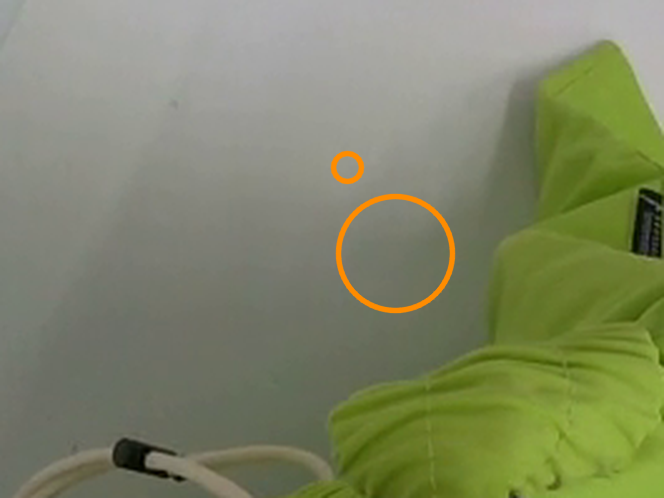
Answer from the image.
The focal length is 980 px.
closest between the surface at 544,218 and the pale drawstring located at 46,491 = The pale drawstring located at 46,491
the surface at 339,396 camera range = 44 centimeters
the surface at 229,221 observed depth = 44 centimeters
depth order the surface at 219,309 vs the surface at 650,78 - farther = The surface at 650,78
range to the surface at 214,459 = 40 centimeters
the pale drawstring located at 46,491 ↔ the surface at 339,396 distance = 13 centimeters
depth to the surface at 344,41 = 48 centimeters
